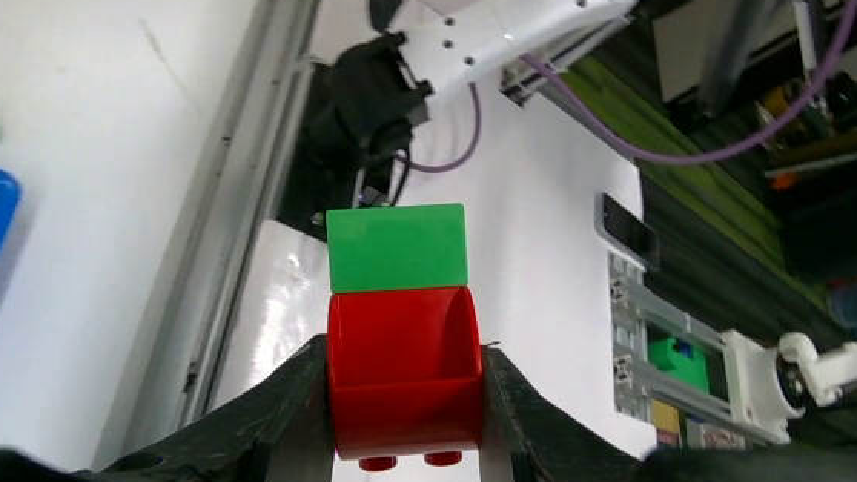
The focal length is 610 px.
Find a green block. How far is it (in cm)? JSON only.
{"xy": [383, 249], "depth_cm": 13.7}
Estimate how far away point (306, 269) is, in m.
0.547
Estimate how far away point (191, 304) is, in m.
0.489
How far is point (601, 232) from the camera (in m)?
0.895
